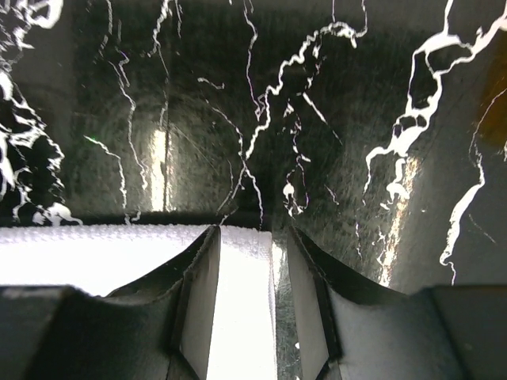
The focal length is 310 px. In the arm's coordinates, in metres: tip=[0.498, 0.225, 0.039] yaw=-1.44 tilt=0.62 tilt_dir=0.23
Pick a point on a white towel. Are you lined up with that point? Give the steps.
White towel: pixel (97, 259)
Where the gripper would land, going straight down: (256, 217)
Gap right in the image ≈ -0.091 m
Gap up in the image ≈ -0.023 m
Image right, in the arm's axes = (cos(yaw), sin(yaw)) = (cos(-1.44), sin(-1.44)) = (0.130, -0.991)
Image up, in the arm's axes = (-sin(yaw), cos(yaw)) = (0.991, 0.130)
Move = gap right × image right + gap up × image up = -0.091 × (0.130, -0.991) + (-0.023) × (0.991, 0.130) = (-0.035, 0.087) m
New position = tip + move = (0.498, 0.225) + (-0.035, 0.087) = (0.463, 0.312) m
Length of the move = √((-0.035)² + 0.087²) = 0.094 m
Lined up (within 0.02 m)? 0.094 ≥ 0.02, so no
